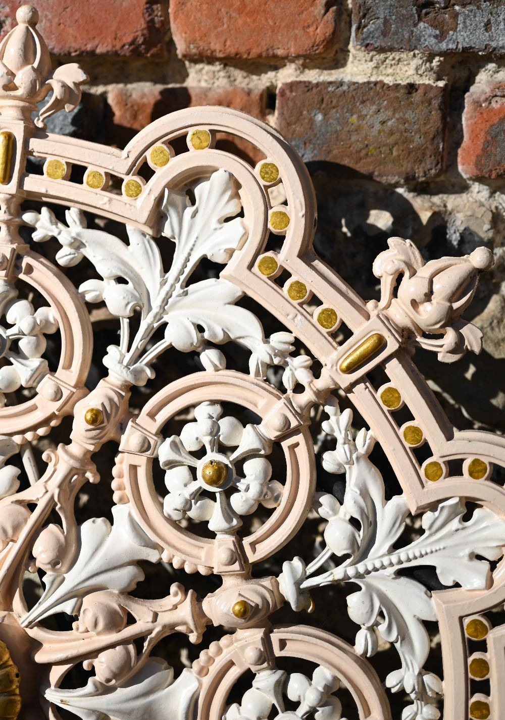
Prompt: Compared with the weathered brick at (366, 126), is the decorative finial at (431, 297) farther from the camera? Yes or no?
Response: no

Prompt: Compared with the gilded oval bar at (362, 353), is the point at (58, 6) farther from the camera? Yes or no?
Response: yes

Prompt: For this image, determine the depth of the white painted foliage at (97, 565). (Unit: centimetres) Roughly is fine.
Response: 138

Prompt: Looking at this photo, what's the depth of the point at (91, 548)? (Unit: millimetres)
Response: 1388

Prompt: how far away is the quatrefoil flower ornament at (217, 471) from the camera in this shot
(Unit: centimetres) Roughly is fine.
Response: 134

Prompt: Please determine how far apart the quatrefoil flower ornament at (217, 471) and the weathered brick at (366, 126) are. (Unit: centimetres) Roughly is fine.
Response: 48

